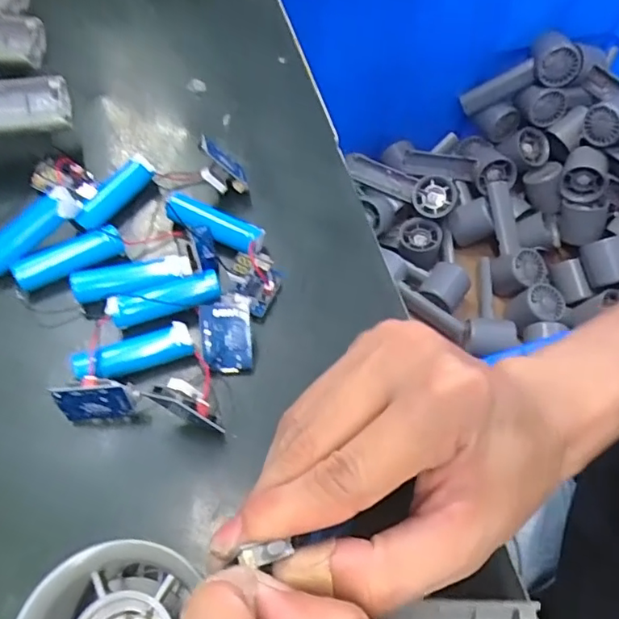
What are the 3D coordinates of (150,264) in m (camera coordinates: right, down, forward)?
(-0.076, -0.022, 0.267)

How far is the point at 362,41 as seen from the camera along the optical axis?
760 millimetres

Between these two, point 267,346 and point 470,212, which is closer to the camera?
point 267,346

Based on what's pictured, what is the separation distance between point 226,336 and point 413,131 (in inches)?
30.58

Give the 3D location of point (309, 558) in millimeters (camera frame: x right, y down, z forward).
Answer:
(0, 72, 162)

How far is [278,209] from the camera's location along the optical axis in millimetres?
304

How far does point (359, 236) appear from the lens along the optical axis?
287 mm

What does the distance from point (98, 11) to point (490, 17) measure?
0.532 m

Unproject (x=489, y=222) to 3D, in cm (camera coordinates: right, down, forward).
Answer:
(24.8, -12.0, 77.4)

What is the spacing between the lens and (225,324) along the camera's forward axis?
0.252m

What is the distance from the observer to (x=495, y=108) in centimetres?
78.8

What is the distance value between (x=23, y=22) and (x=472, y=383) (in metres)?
0.309

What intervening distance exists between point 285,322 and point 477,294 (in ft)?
1.868

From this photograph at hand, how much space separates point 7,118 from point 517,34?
674 millimetres

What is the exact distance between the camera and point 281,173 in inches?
12.41

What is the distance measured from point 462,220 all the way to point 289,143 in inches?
20.31

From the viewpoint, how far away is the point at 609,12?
2.403 ft

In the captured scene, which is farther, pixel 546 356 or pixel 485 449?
pixel 546 356

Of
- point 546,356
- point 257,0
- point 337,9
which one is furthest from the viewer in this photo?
point 337,9

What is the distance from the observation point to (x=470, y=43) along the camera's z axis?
0.754 metres

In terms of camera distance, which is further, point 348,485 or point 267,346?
point 267,346

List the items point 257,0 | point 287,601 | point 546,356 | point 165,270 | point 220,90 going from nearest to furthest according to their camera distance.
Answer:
1. point 287,601
2. point 546,356
3. point 165,270
4. point 220,90
5. point 257,0

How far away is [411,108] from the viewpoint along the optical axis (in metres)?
0.885
